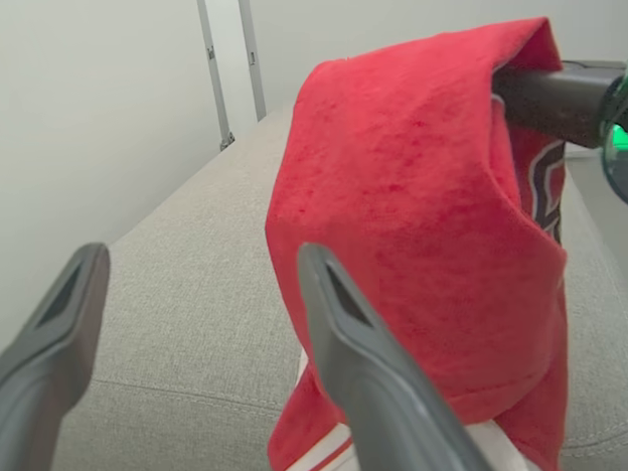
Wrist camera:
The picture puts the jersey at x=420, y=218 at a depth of 6.6 inches.
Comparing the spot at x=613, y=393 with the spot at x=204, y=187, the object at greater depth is the spot at x=204, y=187.
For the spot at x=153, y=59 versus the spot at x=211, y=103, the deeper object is the spot at x=211, y=103.
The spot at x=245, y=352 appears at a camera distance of 14.7 inches.
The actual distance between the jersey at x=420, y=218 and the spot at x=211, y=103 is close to 54.9 inches.
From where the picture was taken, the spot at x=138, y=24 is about 42.0 inches away.
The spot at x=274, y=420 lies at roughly 13.5 inches from the camera.
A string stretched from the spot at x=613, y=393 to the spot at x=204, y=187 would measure 20.1 inches.
